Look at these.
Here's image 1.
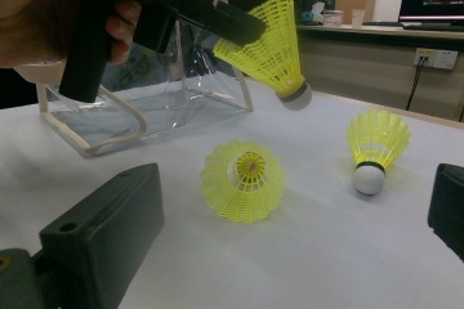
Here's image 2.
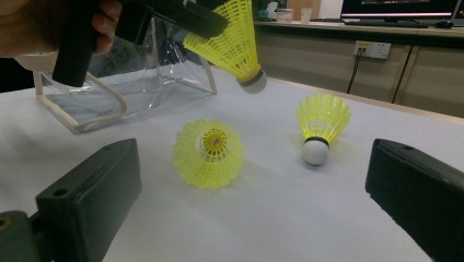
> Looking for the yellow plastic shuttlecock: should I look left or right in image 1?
right
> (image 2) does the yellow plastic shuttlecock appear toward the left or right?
right
